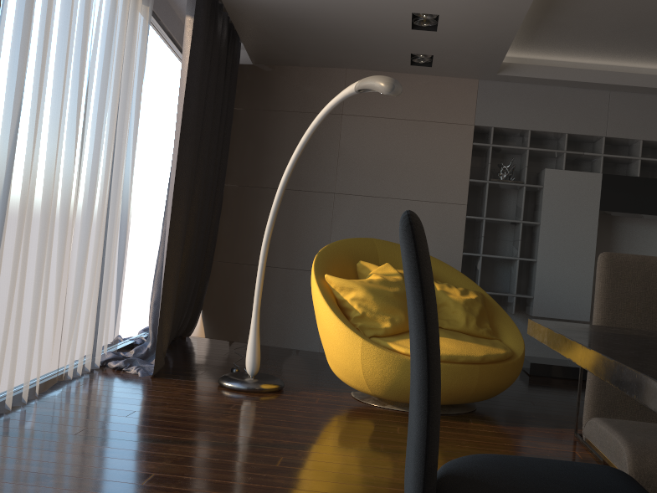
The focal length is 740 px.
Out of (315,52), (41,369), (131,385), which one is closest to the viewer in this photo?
(41,369)

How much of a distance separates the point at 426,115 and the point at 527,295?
72.0 inches

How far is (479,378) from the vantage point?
4218mm

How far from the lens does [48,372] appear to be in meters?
3.94

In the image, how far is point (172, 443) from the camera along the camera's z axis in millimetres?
3220

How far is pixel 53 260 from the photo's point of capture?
3872 mm

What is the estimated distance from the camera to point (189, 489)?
2.65 metres

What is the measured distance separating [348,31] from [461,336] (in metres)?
2.40

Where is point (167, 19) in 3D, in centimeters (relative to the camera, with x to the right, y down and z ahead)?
(-124, -176, 579)

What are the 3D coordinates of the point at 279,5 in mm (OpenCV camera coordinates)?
(-329, -1624, 4965)

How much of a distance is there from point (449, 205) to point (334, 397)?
2.44 meters

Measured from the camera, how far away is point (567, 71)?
6038 mm

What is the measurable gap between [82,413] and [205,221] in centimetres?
255

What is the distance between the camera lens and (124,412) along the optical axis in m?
3.70

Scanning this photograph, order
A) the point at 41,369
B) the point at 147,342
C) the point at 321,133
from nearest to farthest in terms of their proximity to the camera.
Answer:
the point at 41,369 < the point at 147,342 < the point at 321,133

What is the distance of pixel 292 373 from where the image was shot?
17.2 feet

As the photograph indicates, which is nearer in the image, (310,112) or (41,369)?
(41,369)

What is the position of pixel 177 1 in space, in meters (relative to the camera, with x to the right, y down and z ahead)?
(-1.15, -1.89, 5.72)

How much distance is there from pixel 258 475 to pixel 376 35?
11.7 feet

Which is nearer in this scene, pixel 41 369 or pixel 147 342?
pixel 41 369

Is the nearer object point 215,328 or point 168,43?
point 168,43

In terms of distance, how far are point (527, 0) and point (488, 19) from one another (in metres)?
0.45

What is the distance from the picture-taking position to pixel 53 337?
3.92m
